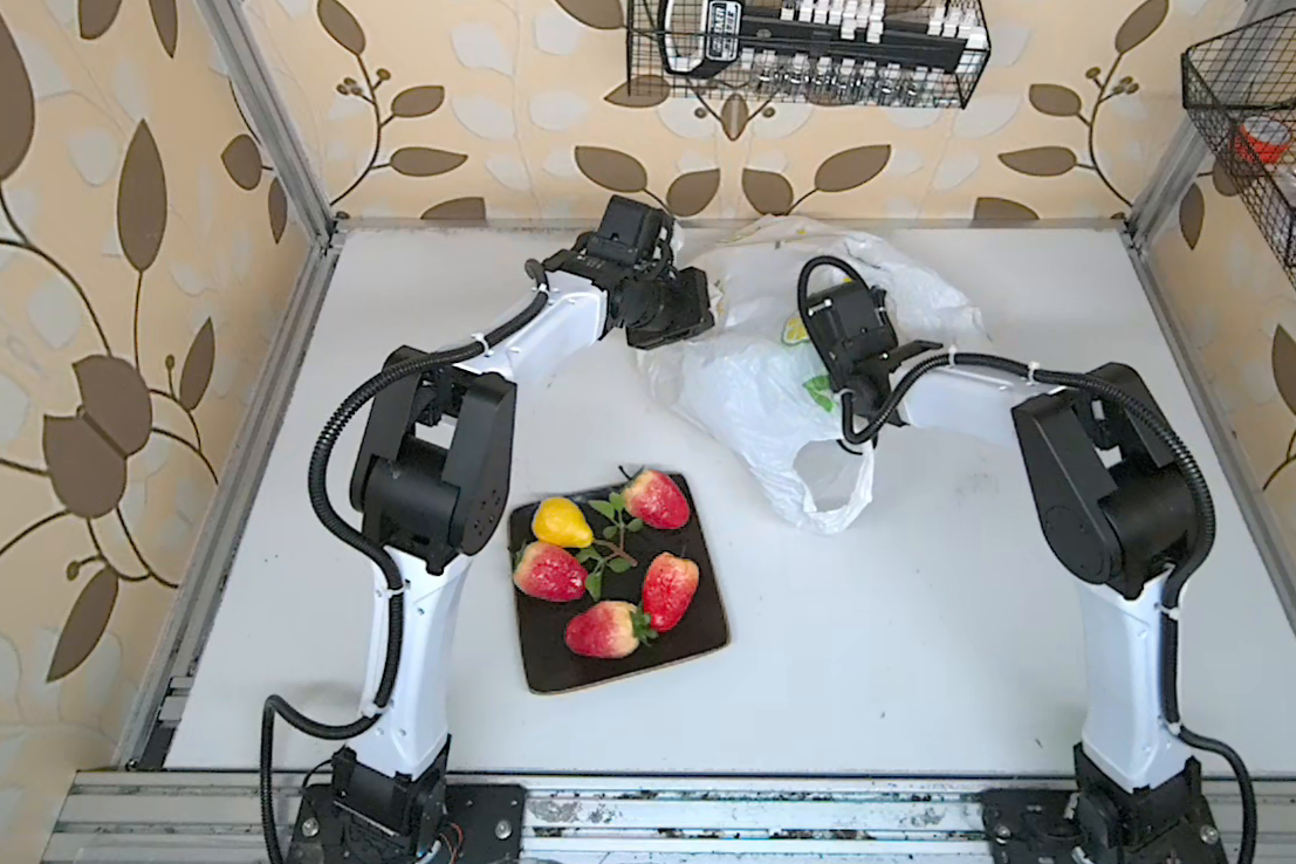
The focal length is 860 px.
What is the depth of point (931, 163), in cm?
118.9
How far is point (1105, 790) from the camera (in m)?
0.659
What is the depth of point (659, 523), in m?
0.914
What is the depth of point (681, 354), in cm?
92.6
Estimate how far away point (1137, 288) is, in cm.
116.5
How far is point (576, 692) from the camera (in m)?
0.821
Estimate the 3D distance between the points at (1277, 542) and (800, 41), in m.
0.780
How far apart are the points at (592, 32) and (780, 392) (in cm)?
49.0
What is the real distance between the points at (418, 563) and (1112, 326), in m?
0.911
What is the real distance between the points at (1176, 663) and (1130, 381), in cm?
19.7
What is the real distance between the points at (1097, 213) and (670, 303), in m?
0.731
